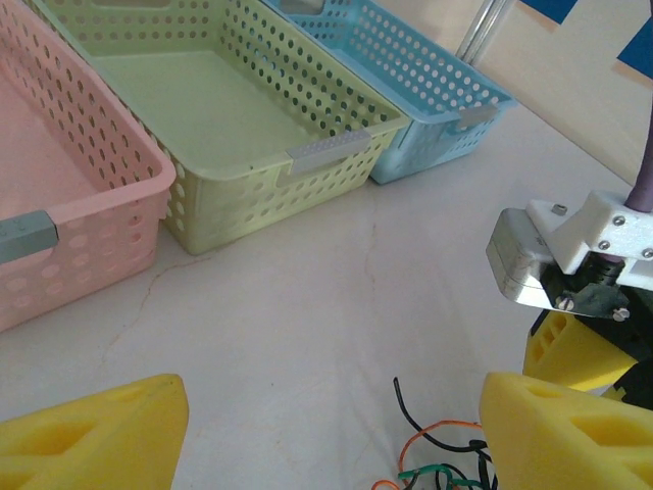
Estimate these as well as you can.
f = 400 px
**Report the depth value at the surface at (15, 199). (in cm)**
26.1

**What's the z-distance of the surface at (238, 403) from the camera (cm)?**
22.3

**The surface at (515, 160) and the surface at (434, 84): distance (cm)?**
15.6

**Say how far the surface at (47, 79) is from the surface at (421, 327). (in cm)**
32.4

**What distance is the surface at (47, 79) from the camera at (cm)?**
28.1

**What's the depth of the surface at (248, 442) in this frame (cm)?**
21.1

